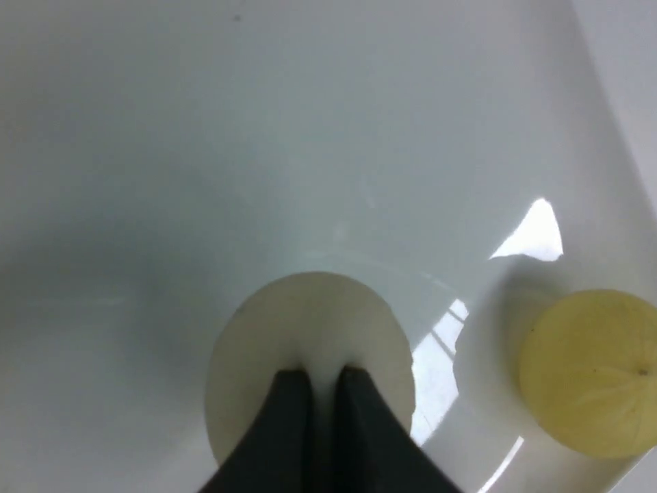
camera depth of the surface at (161, 67)	15.7cm.
camera depth of the surface at (201, 82)	16.2cm.
camera depth of the bun located at (303, 315)	12.0cm.
camera depth of the surface at (589, 87)	23.3cm.
camera depth of the surface at (413, 335)	19.0cm.
camera depth of the surface at (599, 469)	22.5cm.
